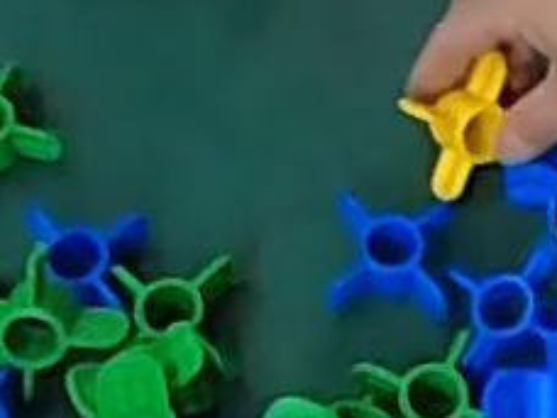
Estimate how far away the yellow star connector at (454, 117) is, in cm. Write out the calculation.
Edge pixels: (406, 96), (447, 203)
True size ≈ 4.0 cm
Apparent size = √((447 - 406)² + (203 - 96)²) = 115 px
Focal length ≈ 1590 px
Distance from the camera = focal length × true size / apparent size = 1590 × 4.0 / 115 = 55.3 cm
